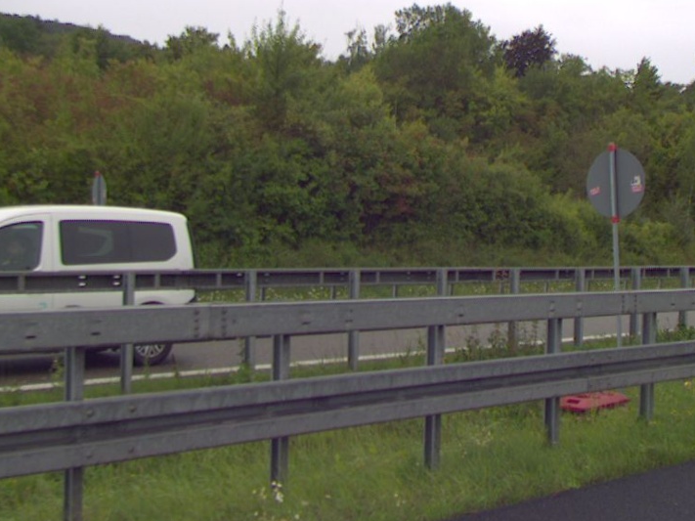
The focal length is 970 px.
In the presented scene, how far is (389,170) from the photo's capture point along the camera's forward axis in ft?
93.8

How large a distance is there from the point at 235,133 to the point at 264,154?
103cm

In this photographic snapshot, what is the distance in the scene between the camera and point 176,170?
24.7m

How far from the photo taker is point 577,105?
73.7m

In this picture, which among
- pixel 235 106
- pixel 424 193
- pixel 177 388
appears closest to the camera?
pixel 177 388

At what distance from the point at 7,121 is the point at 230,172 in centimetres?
553

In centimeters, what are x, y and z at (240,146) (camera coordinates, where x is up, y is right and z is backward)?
(296, -284, -2597)

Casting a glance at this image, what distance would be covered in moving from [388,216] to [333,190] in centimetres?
321

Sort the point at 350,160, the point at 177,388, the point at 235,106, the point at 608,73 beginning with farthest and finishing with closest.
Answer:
the point at 608,73, the point at 350,160, the point at 235,106, the point at 177,388

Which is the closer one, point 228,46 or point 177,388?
point 177,388

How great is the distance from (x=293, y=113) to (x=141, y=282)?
18.3 m

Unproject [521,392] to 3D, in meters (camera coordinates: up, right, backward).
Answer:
(-0.87, 1.20, -6.65)

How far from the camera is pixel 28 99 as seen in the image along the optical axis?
25.8 meters

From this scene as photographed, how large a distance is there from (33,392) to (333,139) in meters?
19.3

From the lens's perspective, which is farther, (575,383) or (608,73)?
(608,73)

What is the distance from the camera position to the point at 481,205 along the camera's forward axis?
105 ft

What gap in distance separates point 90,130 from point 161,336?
1989 cm

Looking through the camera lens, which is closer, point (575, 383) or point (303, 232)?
point (575, 383)

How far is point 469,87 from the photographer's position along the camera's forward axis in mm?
71240

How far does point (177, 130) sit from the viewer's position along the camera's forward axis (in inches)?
951

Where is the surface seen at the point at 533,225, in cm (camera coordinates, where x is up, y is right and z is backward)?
(117, 644, -3352)

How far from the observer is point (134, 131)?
78.9 feet

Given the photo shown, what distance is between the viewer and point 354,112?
29.6m
